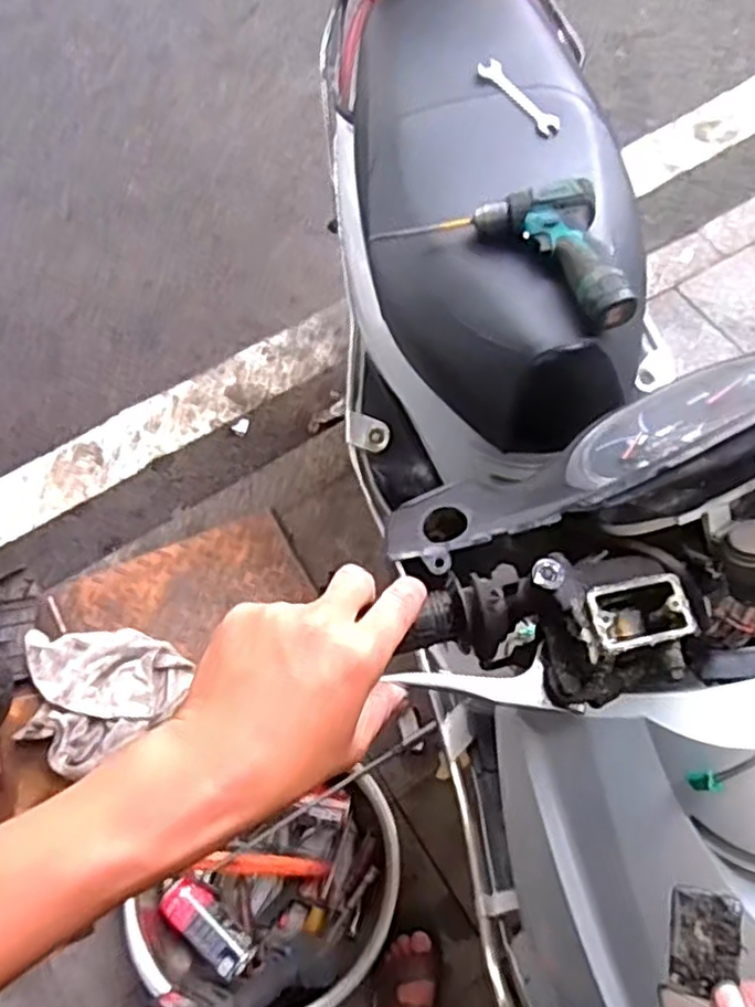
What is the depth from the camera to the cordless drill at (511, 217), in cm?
90.4
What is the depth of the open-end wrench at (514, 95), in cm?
98.1
